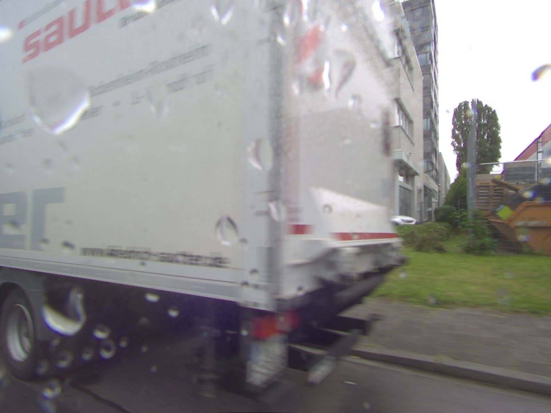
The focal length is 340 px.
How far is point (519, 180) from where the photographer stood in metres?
17.2

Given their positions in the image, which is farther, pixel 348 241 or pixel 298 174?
pixel 348 241

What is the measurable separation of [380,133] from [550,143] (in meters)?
39.5

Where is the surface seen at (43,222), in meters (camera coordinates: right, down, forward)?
(-1.94, 0.13, 2.71)

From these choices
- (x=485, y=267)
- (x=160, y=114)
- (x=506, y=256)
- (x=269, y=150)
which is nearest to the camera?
(x=269, y=150)

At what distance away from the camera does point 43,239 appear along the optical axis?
8.96ft

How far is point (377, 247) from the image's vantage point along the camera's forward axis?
265 cm

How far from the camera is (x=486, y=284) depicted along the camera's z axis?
618 centimetres

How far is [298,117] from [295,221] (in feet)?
1.72

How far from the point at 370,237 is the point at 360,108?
0.98m

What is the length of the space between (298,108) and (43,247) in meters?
2.38

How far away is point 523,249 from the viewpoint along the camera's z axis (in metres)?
10.4

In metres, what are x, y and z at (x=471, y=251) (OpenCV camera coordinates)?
(5.38, 1.20, 9.60)

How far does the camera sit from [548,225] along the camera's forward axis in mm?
9622

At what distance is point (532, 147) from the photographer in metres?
41.8

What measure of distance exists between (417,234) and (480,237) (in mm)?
2390

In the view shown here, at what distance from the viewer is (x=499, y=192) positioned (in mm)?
16100

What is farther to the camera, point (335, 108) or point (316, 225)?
point (335, 108)

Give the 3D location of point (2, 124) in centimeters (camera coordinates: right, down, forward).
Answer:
(-271, -78, 322)

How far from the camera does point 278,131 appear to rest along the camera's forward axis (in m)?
1.72

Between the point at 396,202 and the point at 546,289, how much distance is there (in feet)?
13.2

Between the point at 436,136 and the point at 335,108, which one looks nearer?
the point at 335,108

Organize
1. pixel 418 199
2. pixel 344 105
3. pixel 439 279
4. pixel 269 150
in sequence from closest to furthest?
pixel 269 150, pixel 344 105, pixel 439 279, pixel 418 199
